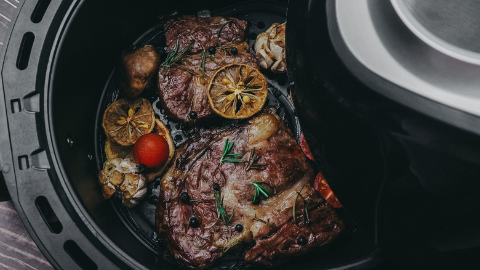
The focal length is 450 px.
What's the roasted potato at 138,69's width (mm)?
Around 29 mm across.
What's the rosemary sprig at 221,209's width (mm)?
Around 14 mm across.
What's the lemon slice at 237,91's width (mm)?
Around 51 mm across.
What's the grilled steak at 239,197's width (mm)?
Around 128 mm across.
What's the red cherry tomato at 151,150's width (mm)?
Around 30 mm across.
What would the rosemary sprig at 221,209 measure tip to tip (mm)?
I'd put the rosemary sprig at 221,209 at 33 mm.
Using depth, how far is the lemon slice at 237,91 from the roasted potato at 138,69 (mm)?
85 mm or so.
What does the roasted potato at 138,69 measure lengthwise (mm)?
My estimate is 48 mm.
